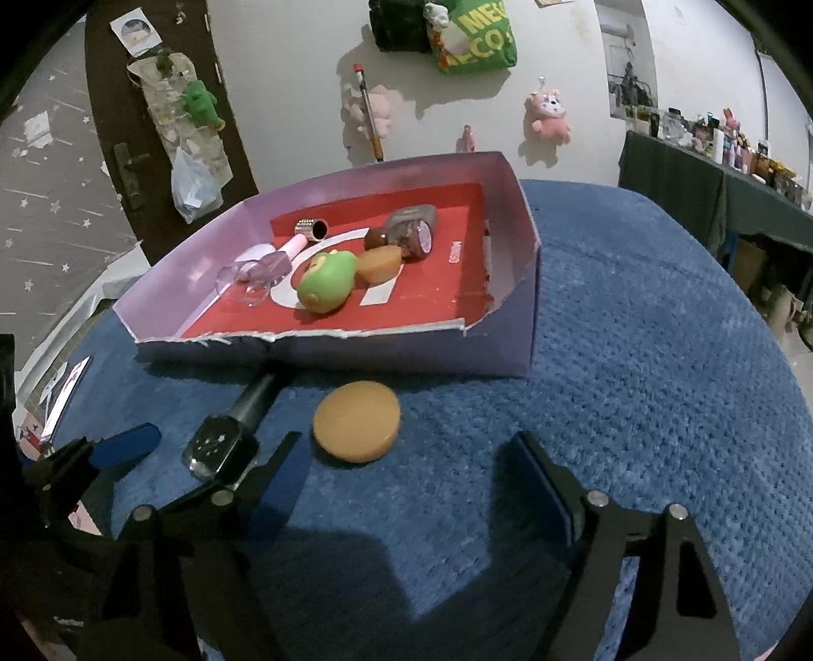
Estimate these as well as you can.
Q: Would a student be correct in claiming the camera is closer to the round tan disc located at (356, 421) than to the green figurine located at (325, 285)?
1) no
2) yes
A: 2
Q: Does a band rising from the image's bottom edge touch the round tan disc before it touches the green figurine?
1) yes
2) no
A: 1
